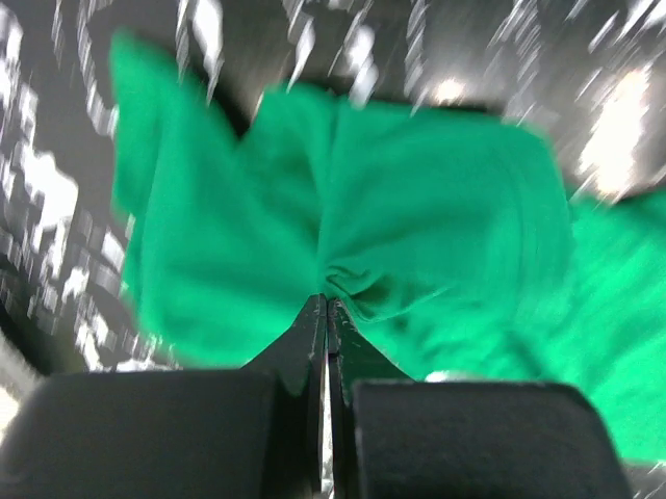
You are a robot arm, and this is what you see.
<question>What distance separates the surface at (330, 117) from the camera?</question>
<answer>Approximately 8 in.</answer>
<question>Measure how far the surface at (330, 117) and the surface at (563, 345) are from each other.</question>
<answer>My estimate is 7 in.</answer>
<question>How do the surface at (412, 89) and the surface at (246, 441) compare, which is closer to the camera?</question>
<answer>It's the surface at (246, 441).</answer>
